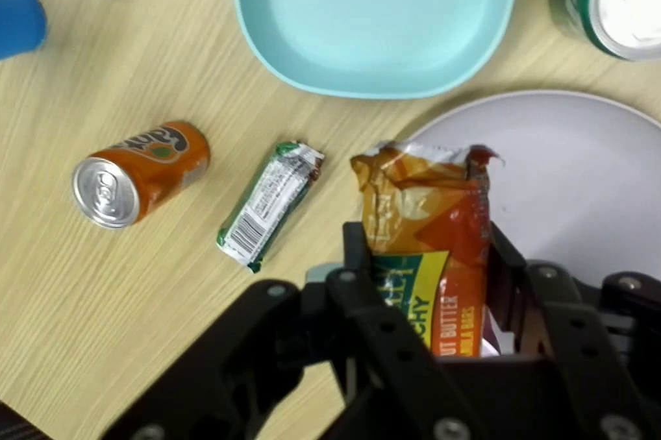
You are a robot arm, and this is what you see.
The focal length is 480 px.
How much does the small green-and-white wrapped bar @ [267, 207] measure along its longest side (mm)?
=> I'd say 118 mm.
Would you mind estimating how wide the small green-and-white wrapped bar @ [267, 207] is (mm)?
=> It measures about 39 mm.
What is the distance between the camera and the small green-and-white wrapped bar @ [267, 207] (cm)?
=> About 38.8 cm from the camera.
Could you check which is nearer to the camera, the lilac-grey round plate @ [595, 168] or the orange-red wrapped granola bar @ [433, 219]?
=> The orange-red wrapped granola bar, it seems.
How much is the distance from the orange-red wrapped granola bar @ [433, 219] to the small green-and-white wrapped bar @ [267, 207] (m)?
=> My estimate is 0.260 m.
